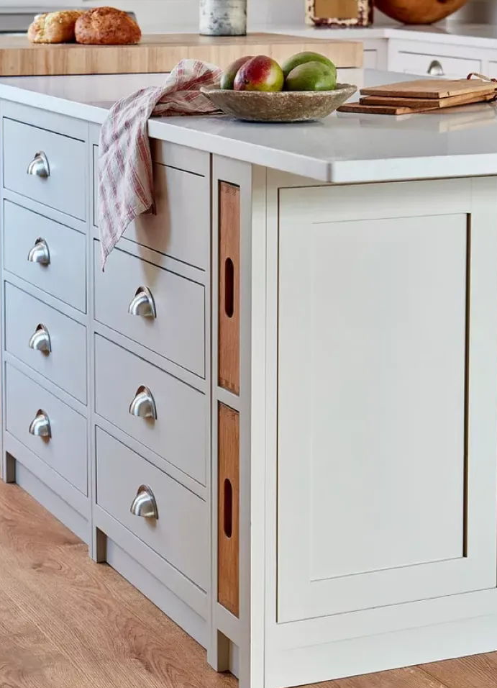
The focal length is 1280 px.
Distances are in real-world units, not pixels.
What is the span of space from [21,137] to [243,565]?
1.18 m

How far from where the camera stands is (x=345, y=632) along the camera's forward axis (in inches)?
74.8

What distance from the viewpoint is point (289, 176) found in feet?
5.74

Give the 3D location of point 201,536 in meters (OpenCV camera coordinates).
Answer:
(-0.07, 0.30, 1.97)

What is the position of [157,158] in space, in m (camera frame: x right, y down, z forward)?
(-0.14, -0.29, 2.03)

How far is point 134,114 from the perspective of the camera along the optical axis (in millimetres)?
2045

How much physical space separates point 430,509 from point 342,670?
0.91ft

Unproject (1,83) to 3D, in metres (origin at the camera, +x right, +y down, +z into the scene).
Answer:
(-0.52, -0.55, 2.66)

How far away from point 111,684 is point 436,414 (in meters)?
0.63

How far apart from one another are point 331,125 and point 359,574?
688 millimetres

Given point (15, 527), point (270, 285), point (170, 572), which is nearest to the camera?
point (270, 285)

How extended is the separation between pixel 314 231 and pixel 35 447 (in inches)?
43.7

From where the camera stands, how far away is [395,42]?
479 cm

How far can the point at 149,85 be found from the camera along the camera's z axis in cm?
273

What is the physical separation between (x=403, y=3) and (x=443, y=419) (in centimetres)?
332

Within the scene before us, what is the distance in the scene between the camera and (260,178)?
1736 millimetres

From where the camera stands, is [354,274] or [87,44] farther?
[87,44]

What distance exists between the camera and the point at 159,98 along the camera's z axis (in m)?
2.04

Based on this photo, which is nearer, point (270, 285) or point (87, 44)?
point (270, 285)

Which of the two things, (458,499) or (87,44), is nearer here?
(458,499)

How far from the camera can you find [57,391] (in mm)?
2541

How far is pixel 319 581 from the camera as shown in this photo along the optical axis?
1.87 m

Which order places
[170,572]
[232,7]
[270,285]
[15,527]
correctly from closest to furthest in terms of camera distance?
1. [270,285]
2. [170,572]
3. [15,527]
4. [232,7]
